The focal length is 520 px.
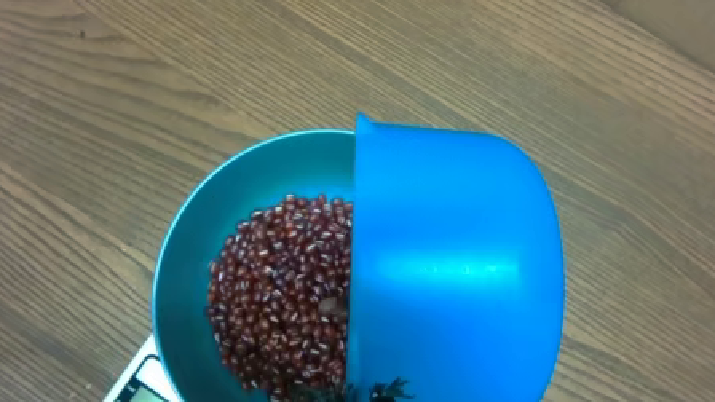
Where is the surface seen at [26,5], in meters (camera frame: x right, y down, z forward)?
(-0.237, -0.140, 0.379)

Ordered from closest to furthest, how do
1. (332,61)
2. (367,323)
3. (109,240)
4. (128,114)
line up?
(367,323) < (109,240) < (128,114) < (332,61)

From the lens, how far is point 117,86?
37.0 cm

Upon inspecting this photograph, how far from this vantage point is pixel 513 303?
0.342ft

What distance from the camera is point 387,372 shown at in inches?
3.97

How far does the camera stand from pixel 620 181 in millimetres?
390

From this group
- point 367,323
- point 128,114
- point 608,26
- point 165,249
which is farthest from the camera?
point 608,26

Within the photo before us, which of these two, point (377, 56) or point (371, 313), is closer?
point (371, 313)

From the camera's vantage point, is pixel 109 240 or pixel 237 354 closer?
pixel 237 354

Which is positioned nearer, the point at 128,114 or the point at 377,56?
the point at 128,114

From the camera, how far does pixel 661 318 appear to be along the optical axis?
1.196 ft

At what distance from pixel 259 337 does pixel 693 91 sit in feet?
1.28

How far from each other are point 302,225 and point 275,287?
0.04 m

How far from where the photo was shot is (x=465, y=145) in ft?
0.41

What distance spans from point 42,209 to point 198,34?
0.536 feet

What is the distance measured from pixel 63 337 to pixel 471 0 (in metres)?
0.38

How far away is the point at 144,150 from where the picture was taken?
36.0 centimetres

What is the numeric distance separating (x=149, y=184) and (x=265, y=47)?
0.430 feet

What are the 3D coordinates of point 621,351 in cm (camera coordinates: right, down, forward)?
(18.6, 10.6, 35.5)

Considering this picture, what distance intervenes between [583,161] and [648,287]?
10.4 centimetres

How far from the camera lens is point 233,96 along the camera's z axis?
377 mm

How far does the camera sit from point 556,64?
1.348ft

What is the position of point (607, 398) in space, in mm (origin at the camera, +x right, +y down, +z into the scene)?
(172, 136, 346)
